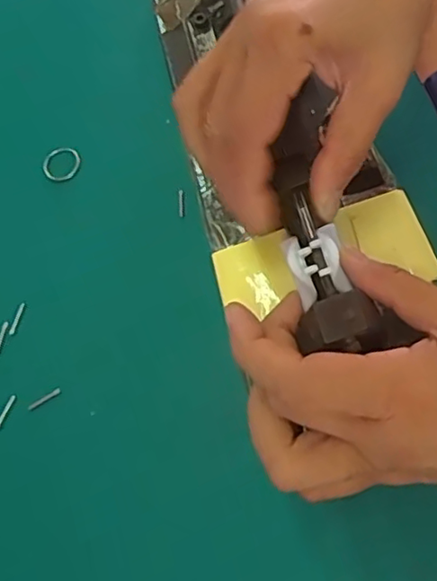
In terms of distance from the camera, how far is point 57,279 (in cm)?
34.2

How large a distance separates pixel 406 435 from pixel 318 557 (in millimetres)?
109

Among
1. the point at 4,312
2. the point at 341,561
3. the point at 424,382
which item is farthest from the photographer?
the point at 4,312

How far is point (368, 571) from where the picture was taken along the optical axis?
30.8 cm

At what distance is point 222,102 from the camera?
0.239 meters

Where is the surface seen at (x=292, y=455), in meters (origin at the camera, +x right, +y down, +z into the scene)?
(0.031, 0.061, 0.256)

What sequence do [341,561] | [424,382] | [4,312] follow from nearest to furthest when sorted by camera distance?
[424,382] → [341,561] → [4,312]

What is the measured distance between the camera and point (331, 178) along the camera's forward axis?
0.252 meters

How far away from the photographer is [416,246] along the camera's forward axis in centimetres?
30.0

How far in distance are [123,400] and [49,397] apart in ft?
0.116

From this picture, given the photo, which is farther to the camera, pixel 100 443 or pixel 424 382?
pixel 100 443

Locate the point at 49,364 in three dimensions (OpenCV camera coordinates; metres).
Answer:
(-0.080, 0.031, 0.334)

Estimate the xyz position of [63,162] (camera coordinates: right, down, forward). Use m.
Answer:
(-0.088, -0.076, 0.359)

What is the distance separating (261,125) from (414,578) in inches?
8.76

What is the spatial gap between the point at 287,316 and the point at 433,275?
8.0 cm

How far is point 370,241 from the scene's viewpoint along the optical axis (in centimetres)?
30.3

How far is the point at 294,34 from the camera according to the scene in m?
0.212

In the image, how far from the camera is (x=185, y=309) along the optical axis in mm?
337

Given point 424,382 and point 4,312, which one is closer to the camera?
point 424,382

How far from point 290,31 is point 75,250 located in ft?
0.602

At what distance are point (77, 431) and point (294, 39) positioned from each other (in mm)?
215

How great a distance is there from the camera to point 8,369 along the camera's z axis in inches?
13.30
